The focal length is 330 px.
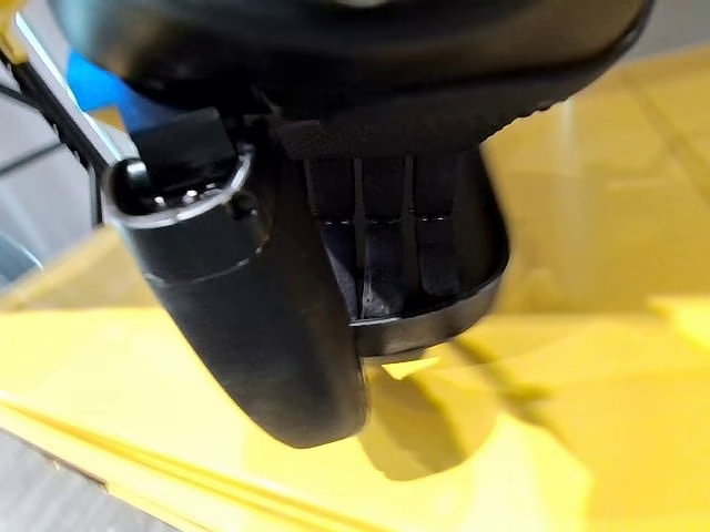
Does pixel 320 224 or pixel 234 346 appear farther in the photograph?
pixel 320 224

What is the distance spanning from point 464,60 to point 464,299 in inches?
2.67

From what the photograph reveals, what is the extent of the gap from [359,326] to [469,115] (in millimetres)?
59

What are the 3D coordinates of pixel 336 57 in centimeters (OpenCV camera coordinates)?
(-0.3, -3.3, 5.1)

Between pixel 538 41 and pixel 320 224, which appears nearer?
pixel 538 41

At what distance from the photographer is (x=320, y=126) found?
6.2 cm

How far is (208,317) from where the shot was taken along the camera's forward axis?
0.203ft

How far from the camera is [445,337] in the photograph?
0.341 ft

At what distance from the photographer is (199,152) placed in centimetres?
5.5

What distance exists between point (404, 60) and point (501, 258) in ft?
0.279

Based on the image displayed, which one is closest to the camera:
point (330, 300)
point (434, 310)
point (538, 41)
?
point (538, 41)

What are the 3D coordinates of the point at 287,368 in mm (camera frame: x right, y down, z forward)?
(-14, 19, 69)

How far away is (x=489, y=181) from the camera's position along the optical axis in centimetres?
13.0

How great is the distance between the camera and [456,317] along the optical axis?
103mm

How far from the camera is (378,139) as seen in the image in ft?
0.221

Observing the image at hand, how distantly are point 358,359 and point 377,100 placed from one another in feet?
0.190

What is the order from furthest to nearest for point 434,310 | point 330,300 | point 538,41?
point 434,310, point 330,300, point 538,41

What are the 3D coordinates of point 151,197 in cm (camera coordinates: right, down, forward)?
(-3.4, -1.3, 5.7)

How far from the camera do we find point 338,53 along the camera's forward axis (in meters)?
0.050

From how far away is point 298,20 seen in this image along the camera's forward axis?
43 mm

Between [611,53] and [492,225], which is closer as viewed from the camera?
[611,53]

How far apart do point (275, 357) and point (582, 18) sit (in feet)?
0.240

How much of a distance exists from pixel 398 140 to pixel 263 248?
0.035m
